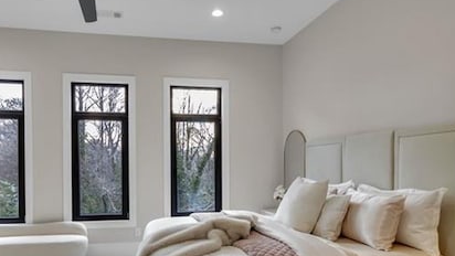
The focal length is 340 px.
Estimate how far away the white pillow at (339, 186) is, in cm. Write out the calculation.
Opposite edges: (327, 191), (355, 185)
Actual size ≈ 25.1 cm
Apparent size = √((355 − 327)² + (191 − 185)²) = 29 px
Depth = focal length × actual size ÷ apparent size = 340 × 25.1 ÷ 29 = 294.3 cm
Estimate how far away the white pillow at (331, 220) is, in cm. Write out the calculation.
Opposite edges: (339, 194), (325, 239)
Actual size ≈ 36.5 cm
Apparent size = √((339 − 325)² + (239 − 194)²) = 47 px
Depth = focal length × actual size ÷ apparent size = 340 × 36.5 ÷ 47 = 264.0 cm
